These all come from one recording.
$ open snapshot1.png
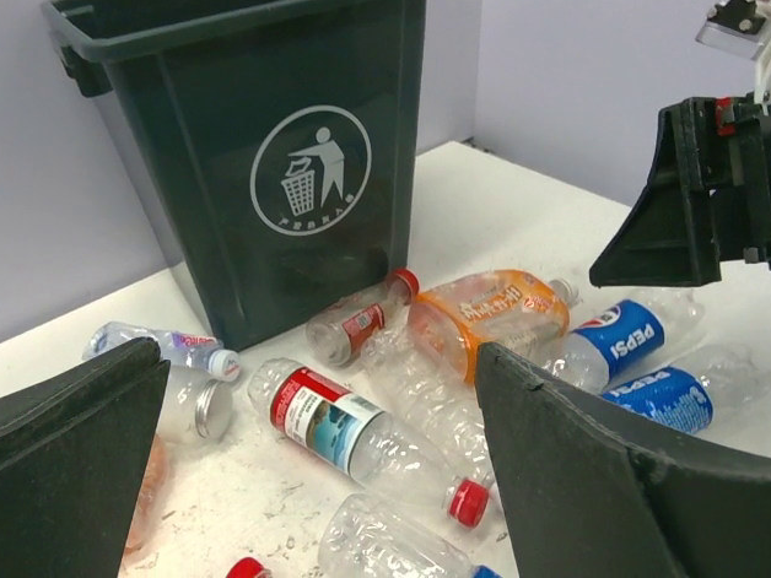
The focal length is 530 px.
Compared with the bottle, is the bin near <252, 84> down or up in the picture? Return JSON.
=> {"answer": "up"}
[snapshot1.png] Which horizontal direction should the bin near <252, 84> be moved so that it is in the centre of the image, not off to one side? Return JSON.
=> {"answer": "right"}
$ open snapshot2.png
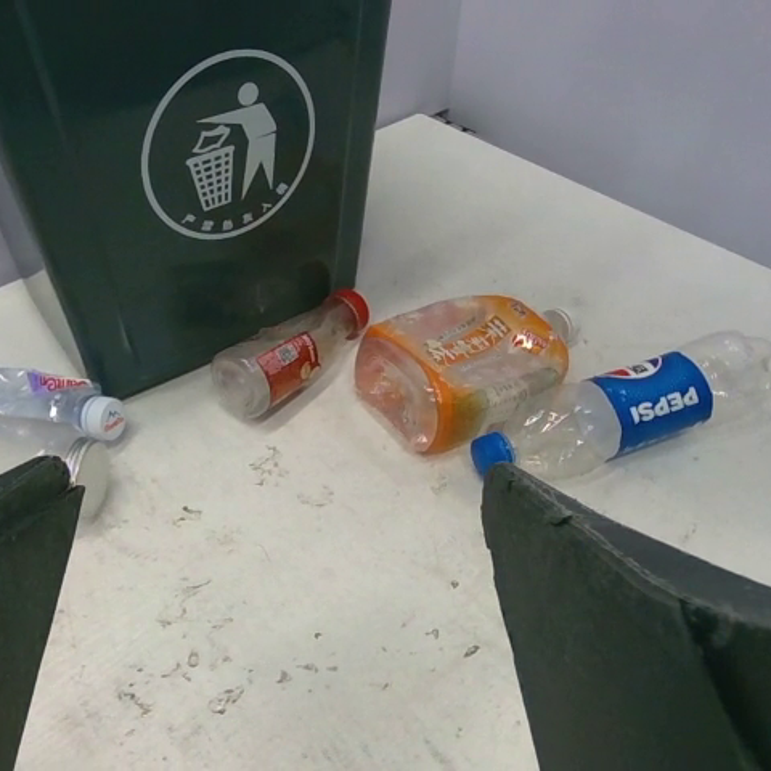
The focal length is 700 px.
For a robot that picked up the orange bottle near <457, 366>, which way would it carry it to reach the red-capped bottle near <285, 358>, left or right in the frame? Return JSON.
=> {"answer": "left"}
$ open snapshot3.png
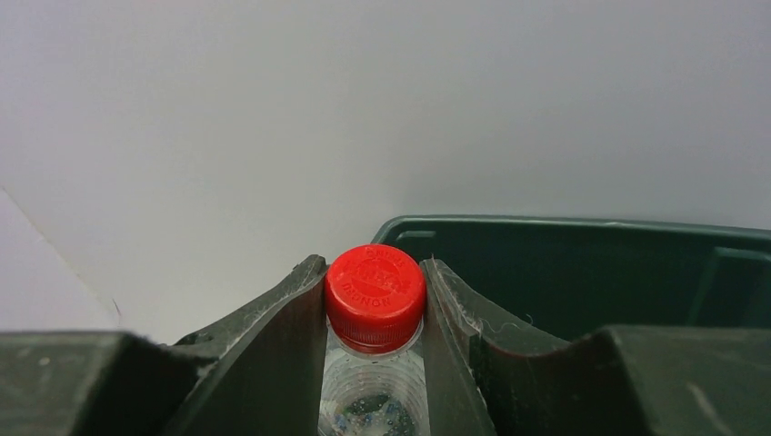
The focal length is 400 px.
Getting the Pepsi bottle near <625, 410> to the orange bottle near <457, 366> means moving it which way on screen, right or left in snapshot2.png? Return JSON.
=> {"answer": "left"}
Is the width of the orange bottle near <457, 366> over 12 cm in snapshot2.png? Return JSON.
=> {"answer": true}
